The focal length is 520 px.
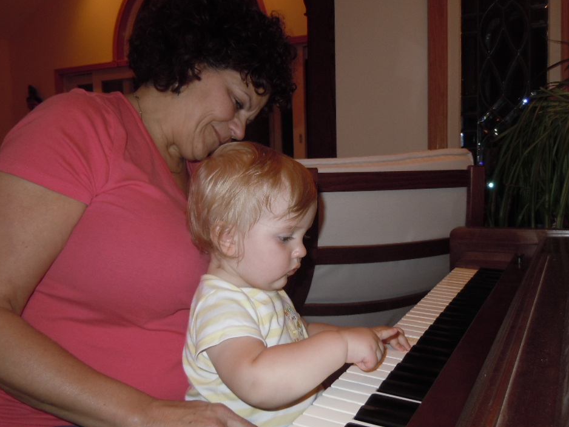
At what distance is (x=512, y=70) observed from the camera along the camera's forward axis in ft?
11.9

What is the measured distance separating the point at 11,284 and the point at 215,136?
61 centimetres

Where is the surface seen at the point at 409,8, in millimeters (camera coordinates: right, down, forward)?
(923, -1507, 3829)

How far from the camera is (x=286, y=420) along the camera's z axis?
92 centimetres

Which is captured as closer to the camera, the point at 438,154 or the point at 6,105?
the point at 438,154

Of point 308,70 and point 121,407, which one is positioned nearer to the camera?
point 121,407

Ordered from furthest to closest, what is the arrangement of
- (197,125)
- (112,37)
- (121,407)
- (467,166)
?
(112,37) > (467,166) > (197,125) > (121,407)

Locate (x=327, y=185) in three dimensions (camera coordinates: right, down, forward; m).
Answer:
(0.14, -0.09, 1.70)

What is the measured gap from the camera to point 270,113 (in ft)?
5.01

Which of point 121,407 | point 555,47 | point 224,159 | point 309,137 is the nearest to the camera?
point 121,407

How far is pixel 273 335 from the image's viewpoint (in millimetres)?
930

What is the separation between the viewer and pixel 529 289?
0.92 meters

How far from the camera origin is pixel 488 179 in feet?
9.17

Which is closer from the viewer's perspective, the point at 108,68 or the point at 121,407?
the point at 121,407

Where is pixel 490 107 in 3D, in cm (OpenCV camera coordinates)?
(148, -77, 373)

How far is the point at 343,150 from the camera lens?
4.17 m

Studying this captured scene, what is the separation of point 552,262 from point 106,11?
264 inches

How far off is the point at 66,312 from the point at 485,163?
10.8 ft

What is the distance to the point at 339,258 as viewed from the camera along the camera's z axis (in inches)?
70.1

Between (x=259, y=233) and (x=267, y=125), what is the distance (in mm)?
4978

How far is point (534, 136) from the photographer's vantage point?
240 cm

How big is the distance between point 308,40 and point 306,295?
3.01 m

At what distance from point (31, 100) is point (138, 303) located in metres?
7.26
